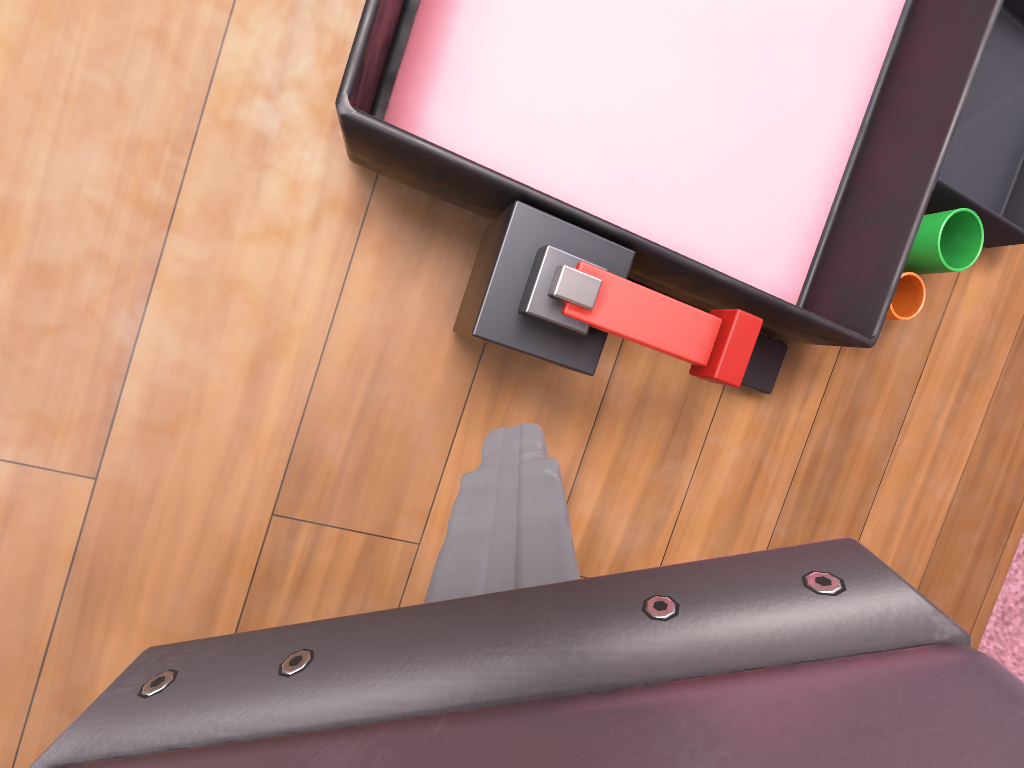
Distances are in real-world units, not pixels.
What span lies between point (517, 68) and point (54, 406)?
1.359 ft

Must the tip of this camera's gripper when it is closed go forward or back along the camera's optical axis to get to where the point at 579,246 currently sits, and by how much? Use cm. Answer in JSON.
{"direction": "forward", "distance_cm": 12.9}

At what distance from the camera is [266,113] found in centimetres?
34.0

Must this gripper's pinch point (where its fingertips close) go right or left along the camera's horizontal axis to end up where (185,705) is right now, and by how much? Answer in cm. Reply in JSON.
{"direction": "left", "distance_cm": 4.6}

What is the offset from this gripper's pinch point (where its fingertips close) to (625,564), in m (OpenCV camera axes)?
(0.108, 0.149, 0.283)

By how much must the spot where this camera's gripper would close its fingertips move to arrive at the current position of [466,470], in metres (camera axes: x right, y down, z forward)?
(-0.042, 0.048, 0.229)

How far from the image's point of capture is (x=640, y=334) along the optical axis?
305mm

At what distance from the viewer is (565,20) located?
37.1 centimetres

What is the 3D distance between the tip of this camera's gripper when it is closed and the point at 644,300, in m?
0.16

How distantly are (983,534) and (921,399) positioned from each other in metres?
0.22

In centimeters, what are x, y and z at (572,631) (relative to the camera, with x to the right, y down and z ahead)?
(0.8, 3.2, 6.2)

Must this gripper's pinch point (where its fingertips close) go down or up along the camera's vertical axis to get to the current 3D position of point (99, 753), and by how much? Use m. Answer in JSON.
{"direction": "down", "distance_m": 0.018}

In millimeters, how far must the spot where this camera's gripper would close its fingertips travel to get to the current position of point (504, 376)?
229

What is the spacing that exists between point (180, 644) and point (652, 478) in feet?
1.42

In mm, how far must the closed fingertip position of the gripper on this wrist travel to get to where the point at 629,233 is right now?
207

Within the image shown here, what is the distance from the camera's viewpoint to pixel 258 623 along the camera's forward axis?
1.266 ft

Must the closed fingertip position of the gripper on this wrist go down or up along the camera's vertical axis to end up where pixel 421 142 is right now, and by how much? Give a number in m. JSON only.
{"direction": "up", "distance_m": 0.171}

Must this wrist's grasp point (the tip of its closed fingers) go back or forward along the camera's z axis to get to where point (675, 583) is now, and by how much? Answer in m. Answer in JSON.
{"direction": "back", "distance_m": 0.117}

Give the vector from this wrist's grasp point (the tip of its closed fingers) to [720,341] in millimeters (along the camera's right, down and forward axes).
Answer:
(134, -55, 130)

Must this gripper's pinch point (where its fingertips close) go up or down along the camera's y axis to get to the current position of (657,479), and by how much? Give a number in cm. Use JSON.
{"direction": "down", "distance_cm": 6.5}
